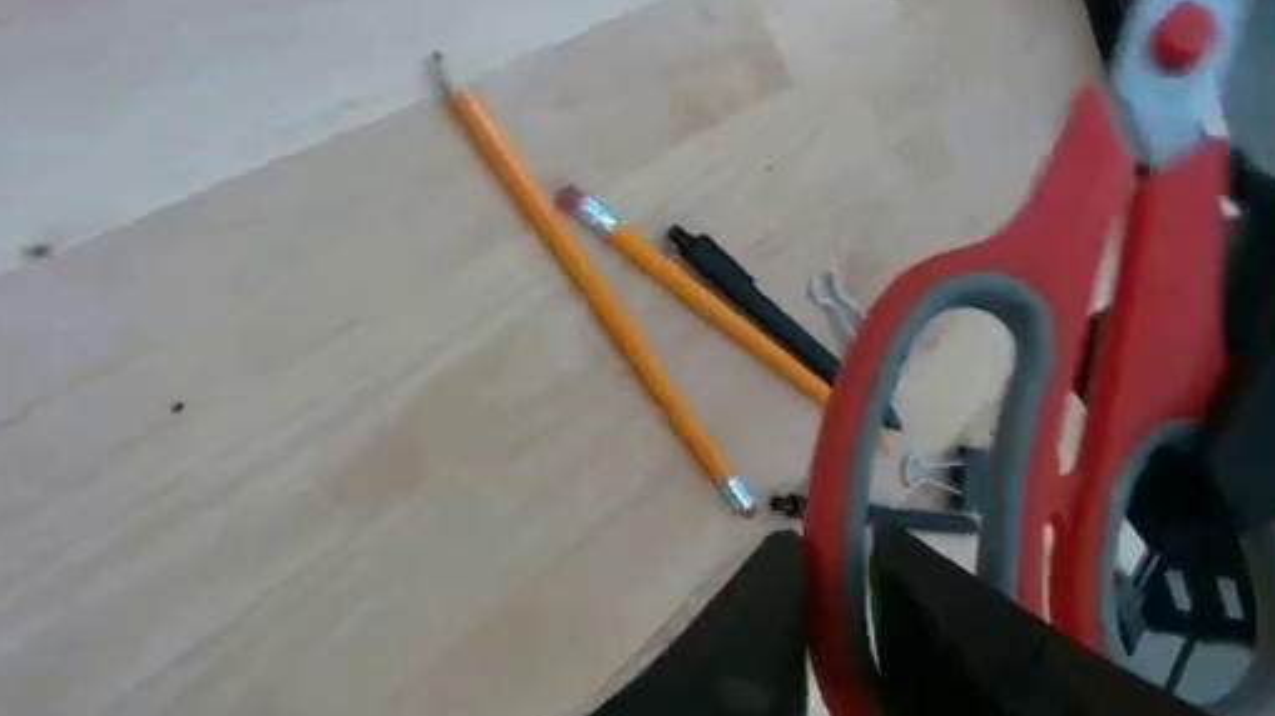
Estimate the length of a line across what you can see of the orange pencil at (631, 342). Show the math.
Actual span ≈ 18.8 cm
Edge pixels: (432, 58), (750, 511)
Span in pixels = √((750 − 432)² + (511 − 58)²) = 553 px
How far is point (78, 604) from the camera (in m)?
0.187
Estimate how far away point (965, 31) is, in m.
0.423
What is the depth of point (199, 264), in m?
0.203
